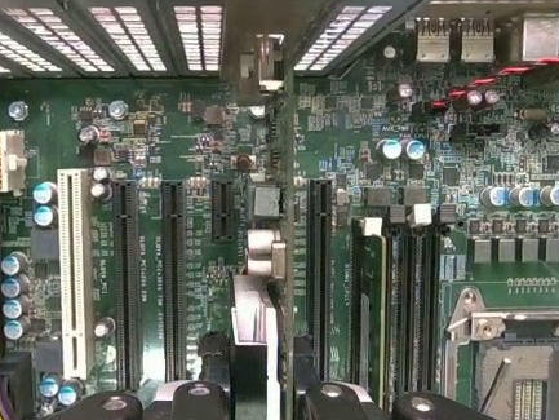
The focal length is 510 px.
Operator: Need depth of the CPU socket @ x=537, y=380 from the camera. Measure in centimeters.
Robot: 23.8 cm.
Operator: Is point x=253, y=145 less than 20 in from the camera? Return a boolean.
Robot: True
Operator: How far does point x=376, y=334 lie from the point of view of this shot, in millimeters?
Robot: 225 mm.
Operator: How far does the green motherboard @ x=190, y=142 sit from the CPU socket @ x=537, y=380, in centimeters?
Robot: 18.6 cm.
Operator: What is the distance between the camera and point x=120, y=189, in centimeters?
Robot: 20.2 cm.
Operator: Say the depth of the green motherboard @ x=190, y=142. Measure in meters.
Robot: 0.212 m.
